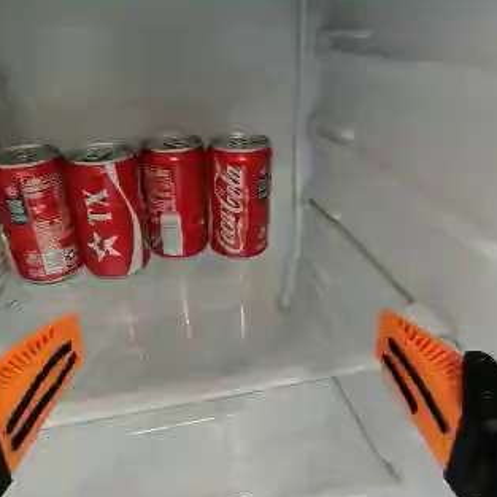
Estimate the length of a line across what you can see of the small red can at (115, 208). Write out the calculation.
Actual span ≈ 5.4 cm
Edges: (73, 213), (143, 205)
Span in pixels = √((143 − 73)² + (213 − 205)²) = 70 px
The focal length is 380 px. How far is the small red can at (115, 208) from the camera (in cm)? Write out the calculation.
Depth = focal length × actual span ÷ span in pixels = 380 × 5.4 ÷ 70 = 29.3 cm
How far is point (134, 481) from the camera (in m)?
0.35
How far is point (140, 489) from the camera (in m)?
0.35
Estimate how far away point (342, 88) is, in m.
0.36
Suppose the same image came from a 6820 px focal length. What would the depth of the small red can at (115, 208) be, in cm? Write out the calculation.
Depth = focal length × actual span ÷ span in pixels = 6820 × 5.4 ÷ 70 = 526.1 cm
